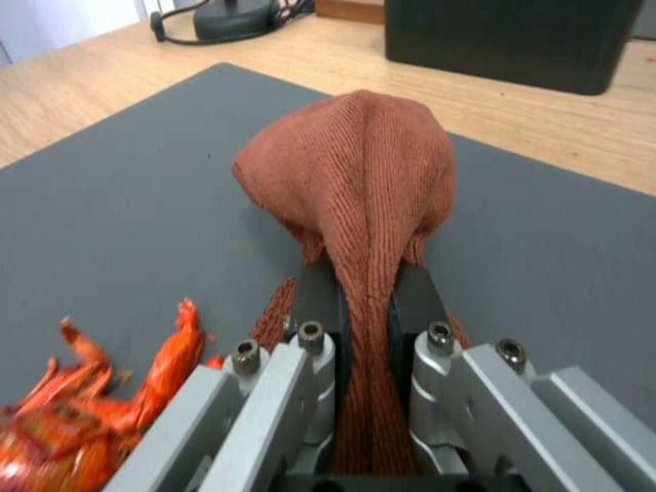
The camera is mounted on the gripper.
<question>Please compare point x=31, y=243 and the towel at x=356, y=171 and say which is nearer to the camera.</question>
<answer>towel at x=356, y=171</answer>
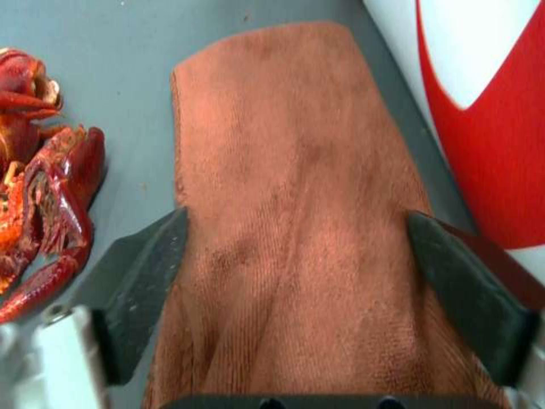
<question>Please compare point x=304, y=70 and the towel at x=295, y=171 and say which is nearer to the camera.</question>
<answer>towel at x=295, y=171</answer>
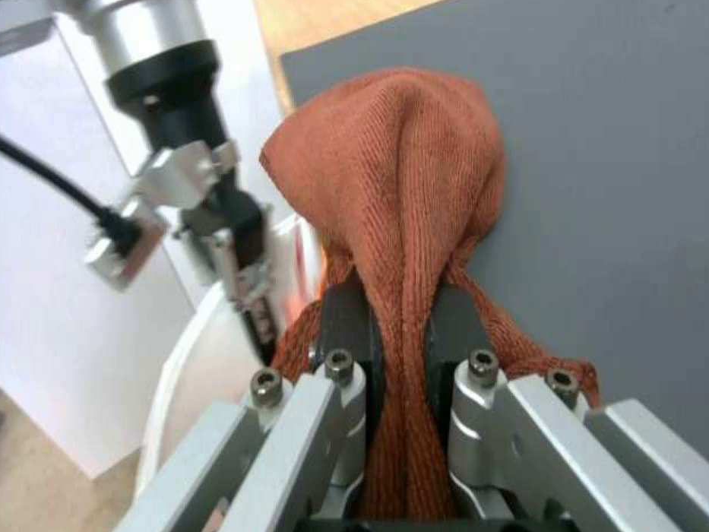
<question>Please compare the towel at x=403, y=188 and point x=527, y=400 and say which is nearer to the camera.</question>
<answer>point x=527, y=400</answer>
